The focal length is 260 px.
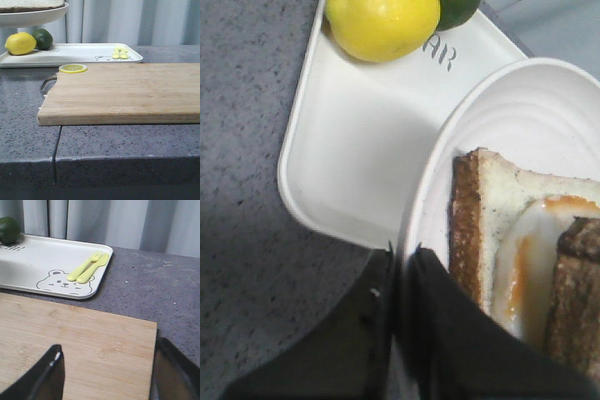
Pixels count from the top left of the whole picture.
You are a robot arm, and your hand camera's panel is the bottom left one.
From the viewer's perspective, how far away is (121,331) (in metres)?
0.407

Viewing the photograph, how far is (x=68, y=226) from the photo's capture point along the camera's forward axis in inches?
29.86

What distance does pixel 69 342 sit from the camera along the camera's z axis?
1.259 ft

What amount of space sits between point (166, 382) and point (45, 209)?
0.733 m

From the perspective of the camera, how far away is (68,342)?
384mm

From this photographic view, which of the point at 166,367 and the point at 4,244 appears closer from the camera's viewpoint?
the point at 166,367

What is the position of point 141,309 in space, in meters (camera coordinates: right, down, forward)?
(0.077, 0.018, 0.486)

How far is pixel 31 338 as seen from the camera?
38.7 cm

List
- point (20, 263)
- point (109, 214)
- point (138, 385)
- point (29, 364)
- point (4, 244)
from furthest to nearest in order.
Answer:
point (109, 214)
point (4, 244)
point (20, 263)
point (29, 364)
point (138, 385)

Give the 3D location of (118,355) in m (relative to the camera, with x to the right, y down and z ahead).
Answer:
(0.026, 0.076, 0.367)

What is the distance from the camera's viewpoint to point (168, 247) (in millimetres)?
759

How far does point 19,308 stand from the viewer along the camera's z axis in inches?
17.51

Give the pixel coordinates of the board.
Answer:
(44, 349)

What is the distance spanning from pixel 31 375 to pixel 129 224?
0.695 metres

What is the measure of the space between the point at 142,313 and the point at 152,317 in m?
0.020

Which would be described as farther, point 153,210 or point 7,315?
point 153,210

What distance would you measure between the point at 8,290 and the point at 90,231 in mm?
362

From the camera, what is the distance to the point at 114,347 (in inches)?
14.90
